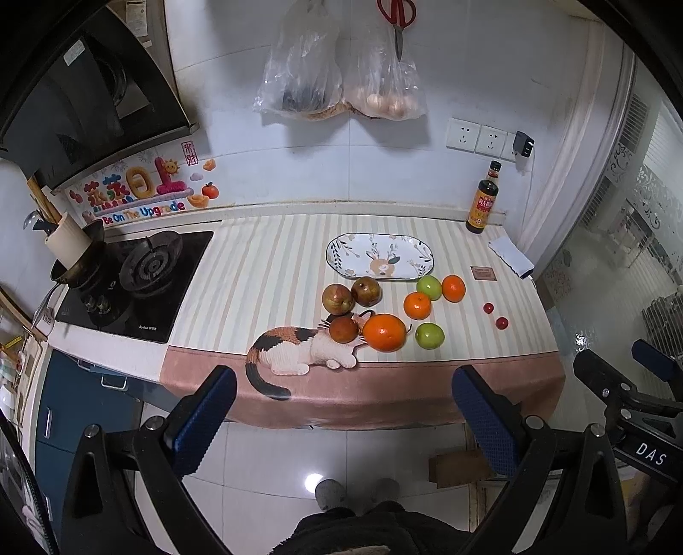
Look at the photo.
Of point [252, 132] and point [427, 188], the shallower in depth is point [252, 132].
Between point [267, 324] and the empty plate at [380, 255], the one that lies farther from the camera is the empty plate at [380, 255].
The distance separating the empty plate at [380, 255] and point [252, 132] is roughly 0.486m.
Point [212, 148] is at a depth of 0.603m.
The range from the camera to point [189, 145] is 0.583m.
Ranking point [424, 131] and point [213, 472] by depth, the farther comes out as point [213, 472].
